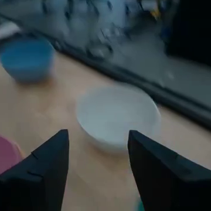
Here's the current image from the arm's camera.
The horizontal offset in the image from the tool tip to the white bowl at (118, 118) is 7.6 cm right.
For the fingertips to be even with the white bowl at (118, 118), the arm must advance 29.3 cm.
